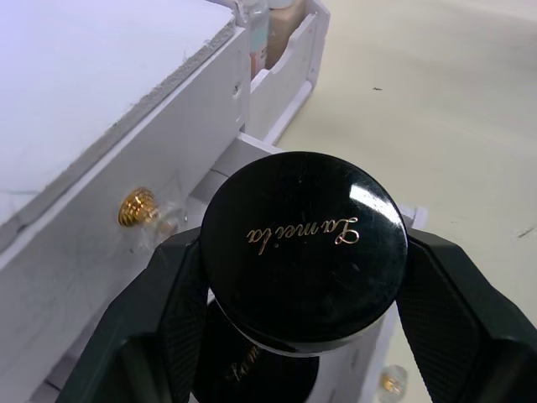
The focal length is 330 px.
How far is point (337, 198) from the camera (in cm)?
8.1
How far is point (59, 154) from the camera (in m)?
0.083
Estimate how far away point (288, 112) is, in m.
0.240
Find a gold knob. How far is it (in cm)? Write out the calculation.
Pixel: (138, 206)
Edges: (122, 225), (153, 194)
Size in pixels = √((153 − 122)² + (225 − 194)²) = 44 px
Actual size ≈ 1.4 cm
Depth = focal length × actual size / size in pixels = 330 × 1.4 / 44 = 10.5 cm
